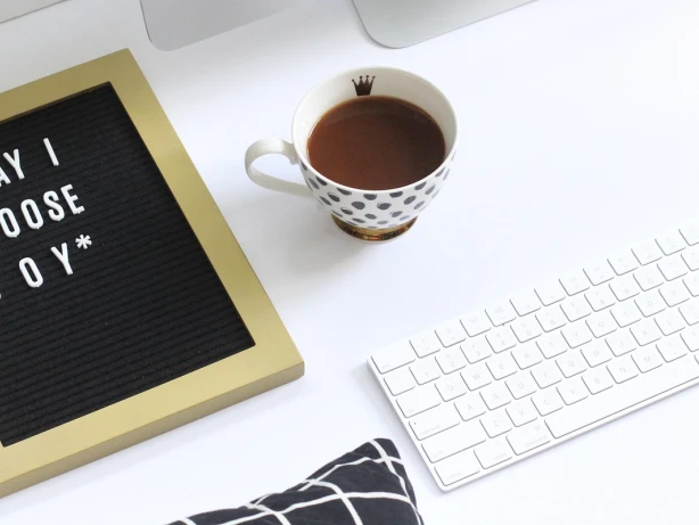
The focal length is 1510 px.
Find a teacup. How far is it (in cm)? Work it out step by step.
Position in the image: (348, 199)
Opposite edges: (262, 186), (455, 122)
Size in pixels = sqrt((455 - 262)^2 + (186 - 122)^2) = 203 px
True size: about 13.3 cm
Depth = focal length * true size / size in pixels = 1510 * 13.3 / 203 = 98.9 cm
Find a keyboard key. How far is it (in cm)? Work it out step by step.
Position in the image: (453, 441)
Opposite edges: (425, 452), (484, 431)
Size in pixels = sqrt((484 - 425)^2 + (452 - 431)^2) = 63 px
True size: about 3.9 cm
Depth = focal length * true size / size in pixels = 1510 * 3.9 / 63 = 93.5 cm
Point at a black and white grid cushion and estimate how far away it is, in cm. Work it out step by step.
Position in the image: (335, 494)
Opposite edges: (171, 524), (408, 481)
Size in pixels = sqrt((408 - 171)^2 + (524 - 481)^2) = 241 px
True size: about 13.9 cm
Depth = focal length * true size / size in pixels = 1510 * 13.9 / 241 = 87.1 cm
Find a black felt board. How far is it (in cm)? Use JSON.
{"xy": [109, 284], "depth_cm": 100.3}
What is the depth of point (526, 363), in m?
0.95
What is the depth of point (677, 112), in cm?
106.9
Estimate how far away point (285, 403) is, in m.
0.97
